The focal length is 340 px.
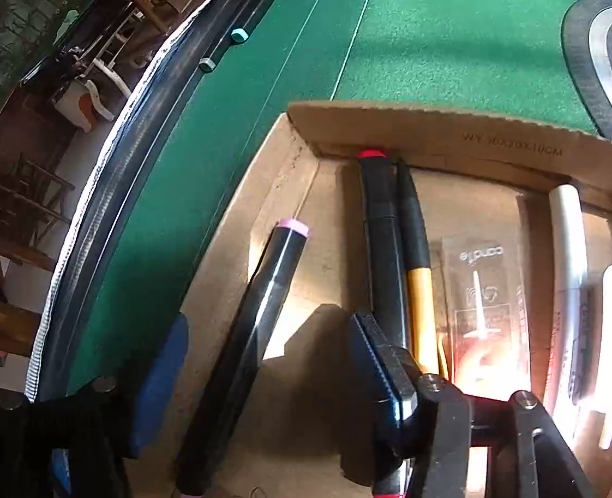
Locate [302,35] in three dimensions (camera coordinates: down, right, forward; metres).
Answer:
(-0.165, 0.001, 0.223)

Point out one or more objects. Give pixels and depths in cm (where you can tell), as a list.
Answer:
- cardboard box (434, 128): 12.3 cm
- clear plastic packet (485, 297)

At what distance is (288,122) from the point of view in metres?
0.152

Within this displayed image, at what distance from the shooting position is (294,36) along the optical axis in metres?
0.227

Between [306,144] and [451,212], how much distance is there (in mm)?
79

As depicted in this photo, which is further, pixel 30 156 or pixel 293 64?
pixel 30 156

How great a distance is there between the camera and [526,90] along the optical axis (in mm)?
139

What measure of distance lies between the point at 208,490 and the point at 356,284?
0.128m

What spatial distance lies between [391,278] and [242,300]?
0.228 feet

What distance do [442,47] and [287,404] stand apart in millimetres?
215

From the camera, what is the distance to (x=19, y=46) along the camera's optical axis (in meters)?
1.580

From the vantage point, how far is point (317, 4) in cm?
23.2

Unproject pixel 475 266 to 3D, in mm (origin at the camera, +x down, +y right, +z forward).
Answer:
(8, 66, 119)

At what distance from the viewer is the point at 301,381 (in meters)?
0.137

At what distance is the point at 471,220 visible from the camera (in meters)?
0.128

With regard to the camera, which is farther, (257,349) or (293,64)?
(293,64)

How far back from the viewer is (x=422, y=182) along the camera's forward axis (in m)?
0.144

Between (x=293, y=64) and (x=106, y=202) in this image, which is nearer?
(x=293, y=64)
